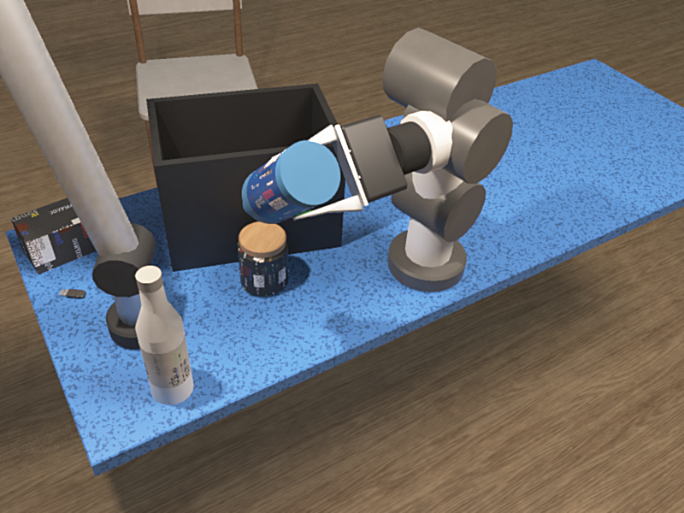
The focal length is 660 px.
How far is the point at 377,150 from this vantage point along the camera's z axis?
2.719ft

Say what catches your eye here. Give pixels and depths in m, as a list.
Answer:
- bottle [162,341]: 0.850 m
- jar [262,259]: 1.046 m
- box [52,236]: 1.092 m
- USB stick [73,293]: 1.081 m

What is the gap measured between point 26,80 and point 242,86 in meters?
1.845

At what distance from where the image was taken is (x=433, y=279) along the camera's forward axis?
110.8 cm

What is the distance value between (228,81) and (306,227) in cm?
156.2

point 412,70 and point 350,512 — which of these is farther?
point 350,512

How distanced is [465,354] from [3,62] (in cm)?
176.4

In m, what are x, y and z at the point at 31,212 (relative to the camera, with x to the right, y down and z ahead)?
(-0.525, -0.074, 1.122)

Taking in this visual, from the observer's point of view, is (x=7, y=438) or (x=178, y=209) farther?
(x=7, y=438)

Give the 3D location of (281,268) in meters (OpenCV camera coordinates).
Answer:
(-0.098, 0.019, 1.075)

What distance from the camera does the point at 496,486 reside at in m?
1.861

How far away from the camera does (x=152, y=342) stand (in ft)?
2.785

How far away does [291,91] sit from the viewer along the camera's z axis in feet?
3.860

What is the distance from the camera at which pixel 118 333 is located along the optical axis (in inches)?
39.06

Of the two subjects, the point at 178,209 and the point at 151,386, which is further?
the point at 178,209

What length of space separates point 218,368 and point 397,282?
34.1 cm

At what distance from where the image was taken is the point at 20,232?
3.556ft

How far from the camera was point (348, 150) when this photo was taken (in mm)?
815
